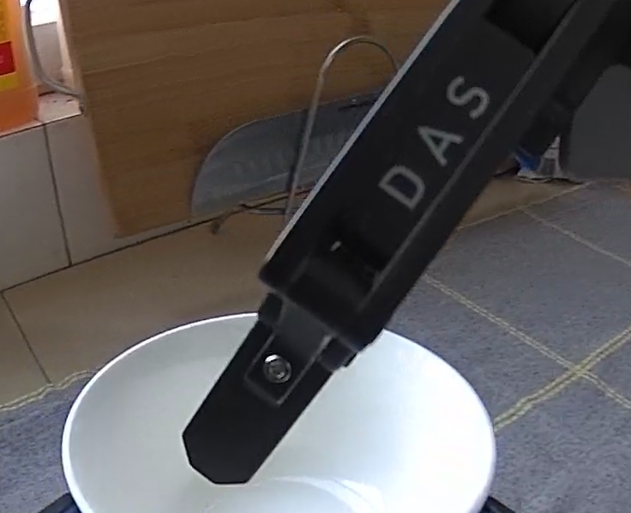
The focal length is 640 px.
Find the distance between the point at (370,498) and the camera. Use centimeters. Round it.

17 cm

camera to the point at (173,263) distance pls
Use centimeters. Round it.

44 cm

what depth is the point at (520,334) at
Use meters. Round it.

0.36 m

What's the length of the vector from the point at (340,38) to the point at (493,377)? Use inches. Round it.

10 in

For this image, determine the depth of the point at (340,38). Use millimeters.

429 mm

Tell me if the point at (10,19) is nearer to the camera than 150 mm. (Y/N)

N

